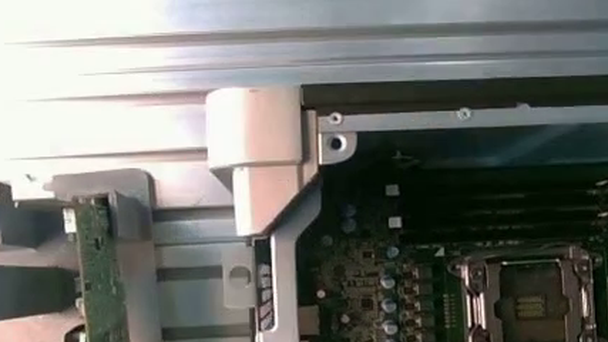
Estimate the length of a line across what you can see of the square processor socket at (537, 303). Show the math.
Physical span ≈ 8.5 cm
Edges: (464, 311), (593, 298)
Span in pixels = √((593 - 464)² + (311 - 298)²) = 130 px
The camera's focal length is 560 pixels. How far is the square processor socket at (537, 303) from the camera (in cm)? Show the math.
Depth = focal length × physical span / span in pixels = 560 × 8.5 / 130 = 36.6 cm
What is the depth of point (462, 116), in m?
0.22
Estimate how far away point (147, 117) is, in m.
0.38
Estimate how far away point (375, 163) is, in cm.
33.5
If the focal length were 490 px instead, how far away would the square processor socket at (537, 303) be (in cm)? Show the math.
Depth = focal length × physical span / span in pixels = 490 × 8.5 / 130 = 32.0 cm
